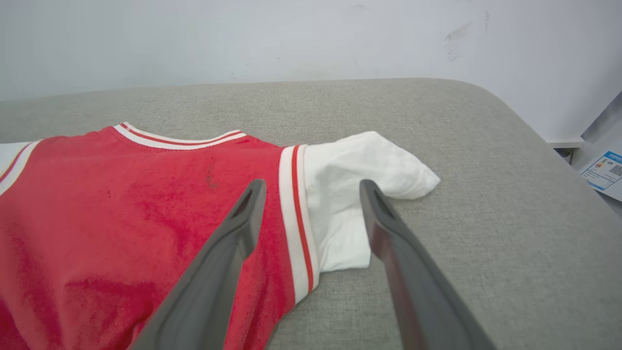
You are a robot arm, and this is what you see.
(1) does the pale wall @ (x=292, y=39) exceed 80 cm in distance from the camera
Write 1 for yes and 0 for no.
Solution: 0
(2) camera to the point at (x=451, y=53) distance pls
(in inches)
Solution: 20 in
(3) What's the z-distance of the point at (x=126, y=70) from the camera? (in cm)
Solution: 50 cm
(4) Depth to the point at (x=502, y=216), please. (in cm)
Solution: 19 cm
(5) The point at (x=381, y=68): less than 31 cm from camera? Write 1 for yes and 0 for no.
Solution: 0
